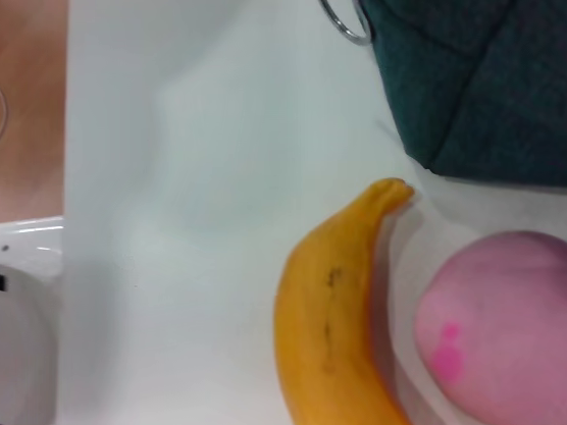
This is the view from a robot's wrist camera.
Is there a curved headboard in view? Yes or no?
No
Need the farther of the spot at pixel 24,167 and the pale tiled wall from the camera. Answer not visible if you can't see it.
not visible
